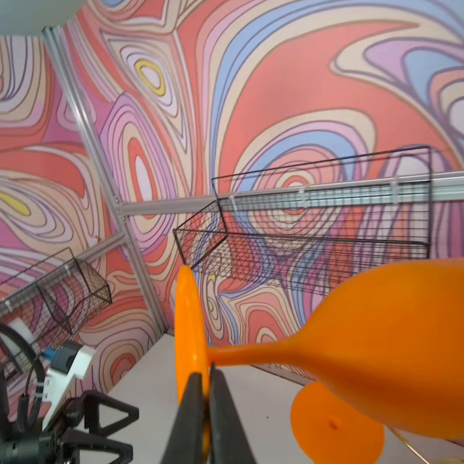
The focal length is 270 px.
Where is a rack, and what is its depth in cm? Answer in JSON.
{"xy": [297, 229], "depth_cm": 56.9}
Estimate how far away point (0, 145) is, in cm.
67.9
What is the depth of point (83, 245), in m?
0.834
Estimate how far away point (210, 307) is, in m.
0.846
